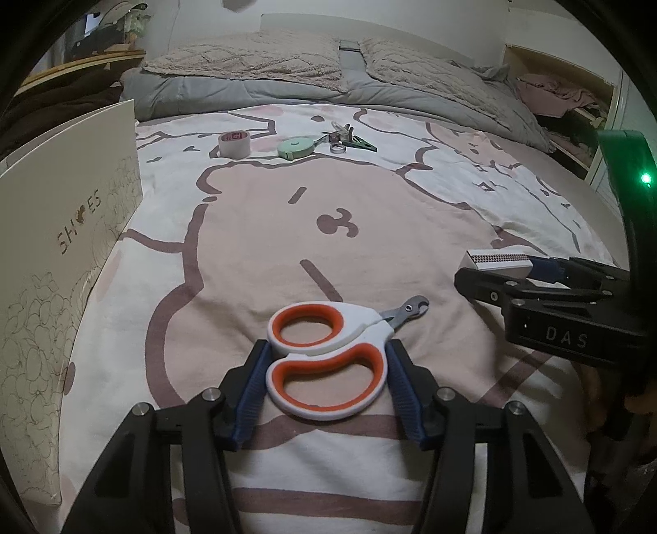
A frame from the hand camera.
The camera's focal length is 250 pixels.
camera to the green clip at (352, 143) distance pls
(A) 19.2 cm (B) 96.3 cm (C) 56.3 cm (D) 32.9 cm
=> D
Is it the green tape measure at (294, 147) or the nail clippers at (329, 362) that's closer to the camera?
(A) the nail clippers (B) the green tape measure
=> A
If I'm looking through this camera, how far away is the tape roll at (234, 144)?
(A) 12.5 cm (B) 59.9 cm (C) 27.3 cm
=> C
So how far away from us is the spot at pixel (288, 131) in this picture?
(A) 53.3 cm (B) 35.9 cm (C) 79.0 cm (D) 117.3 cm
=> B
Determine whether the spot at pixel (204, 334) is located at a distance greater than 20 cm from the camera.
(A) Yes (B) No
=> B
